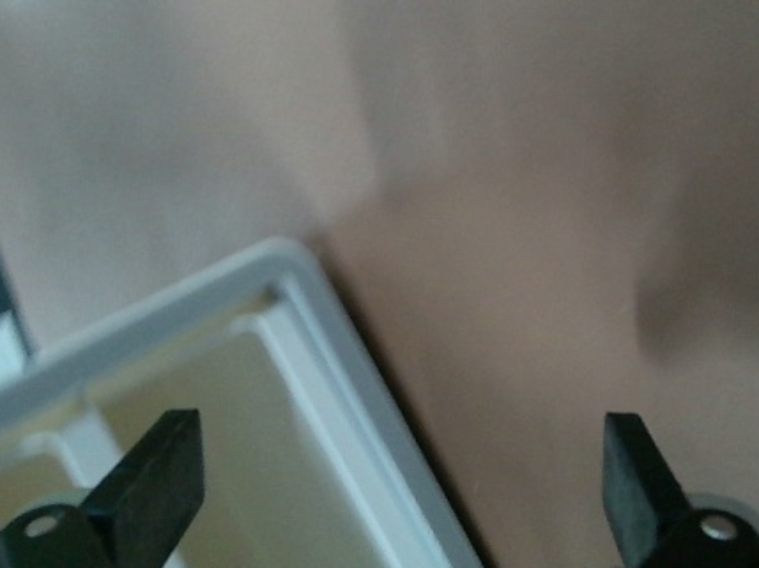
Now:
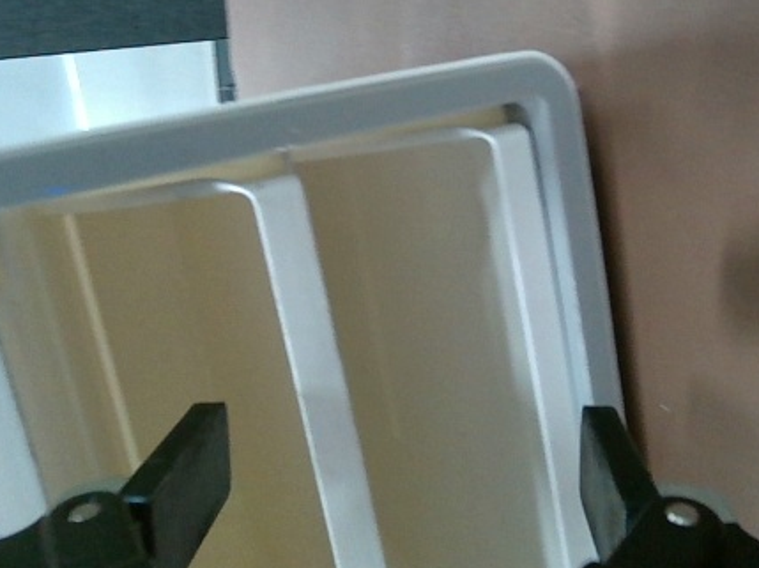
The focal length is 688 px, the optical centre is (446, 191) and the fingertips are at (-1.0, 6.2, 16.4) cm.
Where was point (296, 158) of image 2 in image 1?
[95, 392]
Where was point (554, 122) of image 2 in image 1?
[306, 290]
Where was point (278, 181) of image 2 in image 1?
[82, 419]
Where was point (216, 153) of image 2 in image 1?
[17, 412]
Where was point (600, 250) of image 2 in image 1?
[382, 380]
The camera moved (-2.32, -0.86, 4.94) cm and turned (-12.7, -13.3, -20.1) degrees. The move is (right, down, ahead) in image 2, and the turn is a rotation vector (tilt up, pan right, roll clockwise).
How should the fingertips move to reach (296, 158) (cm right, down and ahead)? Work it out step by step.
Same point in image 1: (95, 392)
Lens distortion: small, but the parallax is too slight for a reliable depth
Estimated depth ≈ 16.4 cm
Right of the camera = (x − centre x) × depth ÷ focal length = (296 − 446) × 16.4 ÷ 688 = -3.6 cm
Down from the camera = (y − centre y) × depth ÷ focal length = (158 − 191) × 16.4 ÷ 688 = -0.8 cm
Offset = (right, down, depth) − fingertips = (-3.6, -0.8, 16.4) − (-1.0, 6.2, 16.4) = (-2.6, -7.0, 0.0) cm
Would the fingertips close on that exact spot? no
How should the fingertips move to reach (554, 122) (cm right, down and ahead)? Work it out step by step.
Same point in image 1: (306, 290)
Lens distortion: small
Corrected for the turn = (306, 290) rotated by (12.7, 13.3, 20.1) degrees = (467, 113)
Disparity in x = 467 − 554 = -87 px
Pixels from centre = 467 − 446 = 21 px
Depth = (focal length × move right − pixels from centre × move ahead) ÷ disparity = (688 × (-2.32) − 21 × 4.94) ÷ (-87) = (-1596.16 − 103.74) ÷ (-87) = -1699.9 ÷ (-87) = 19.5 cm
Right of the camera = (x − centre x) × depth ÷ focal length = (554 − 446) × 19.5 ÷ 688 = 3.1 cm
Down from the camera = (y − centre y) × depth ÷ focal length = (122 − 191) × 19.5 ÷ 688 = -2.0 cm
Offset = (right, down, depth) − fingertips = (3.1, -2.0, 19.5) − (-1.0, 6.2, 16.4) = (4.1, -8.2, 3.1) cm
Would the fingertips close on that exact spot? no
